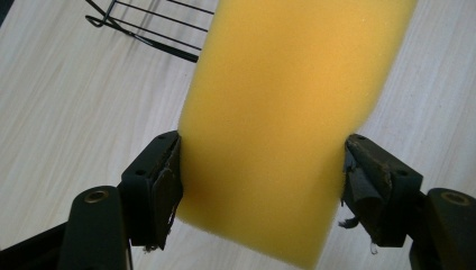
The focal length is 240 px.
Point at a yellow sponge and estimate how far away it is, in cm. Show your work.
Pixel: (298, 55)
Endpoints: (195, 71), (351, 131)
Span in the image = sqrt((351 - 195)^2 + (131 - 71)^2) = 167 px
Real span: about 6.8 cm
Distance = focal length * real span / span in the image = 240 * 6.8 / 167 = 9.8 cm
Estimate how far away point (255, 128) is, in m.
0.095
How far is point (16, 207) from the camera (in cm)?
27.1
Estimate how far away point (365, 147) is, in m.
0.085
